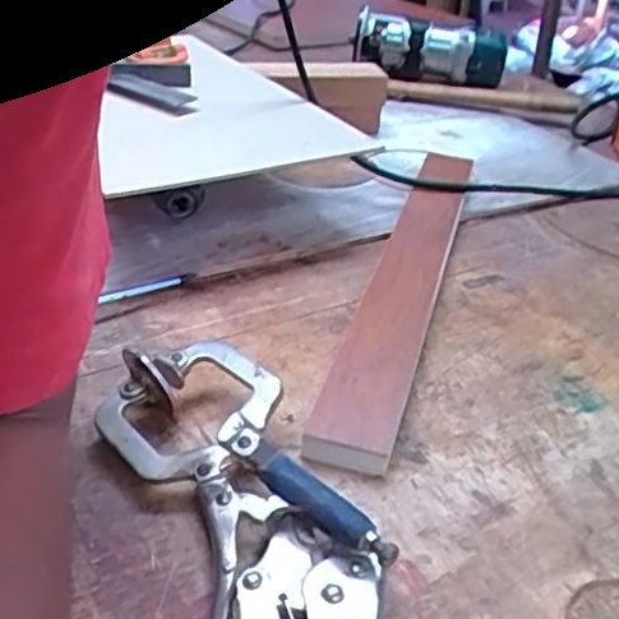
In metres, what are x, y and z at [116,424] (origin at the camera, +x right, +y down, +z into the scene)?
(-0.100, 0.060, 0.383)

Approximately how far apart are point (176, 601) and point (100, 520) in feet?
0.195

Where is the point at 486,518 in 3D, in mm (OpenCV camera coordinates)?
(89, 105, 370)

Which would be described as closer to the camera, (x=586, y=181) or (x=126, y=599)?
(x=126, y=599)

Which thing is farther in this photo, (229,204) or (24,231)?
(229,204)

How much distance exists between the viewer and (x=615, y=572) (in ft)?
1.137

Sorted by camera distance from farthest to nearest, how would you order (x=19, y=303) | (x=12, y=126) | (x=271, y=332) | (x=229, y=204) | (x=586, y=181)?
(x=586, y=181) > (x=229, y=204) > (x=271, y=332) > (x=19, y=303) > (x=12, y=126)

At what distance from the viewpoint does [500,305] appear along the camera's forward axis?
1.753 feet

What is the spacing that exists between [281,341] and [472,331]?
133mm

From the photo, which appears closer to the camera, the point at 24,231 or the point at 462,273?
the point at 24,231

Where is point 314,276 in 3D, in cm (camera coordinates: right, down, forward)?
(0.4, -2.5, 55.5)

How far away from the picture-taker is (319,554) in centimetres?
33.3

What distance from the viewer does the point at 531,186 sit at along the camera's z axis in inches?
27.08

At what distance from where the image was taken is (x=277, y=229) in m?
0.607

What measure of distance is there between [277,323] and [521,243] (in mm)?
244

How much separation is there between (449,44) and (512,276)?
0.504 m

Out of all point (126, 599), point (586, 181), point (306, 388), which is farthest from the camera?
point (586, 181)

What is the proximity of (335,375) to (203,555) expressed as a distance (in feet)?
0.426

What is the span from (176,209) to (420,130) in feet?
1.172

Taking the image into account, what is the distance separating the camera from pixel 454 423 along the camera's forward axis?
42.7 centimetres

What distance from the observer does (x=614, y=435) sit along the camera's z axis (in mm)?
425

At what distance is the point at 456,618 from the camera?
322 millimetres

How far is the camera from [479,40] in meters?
0.951
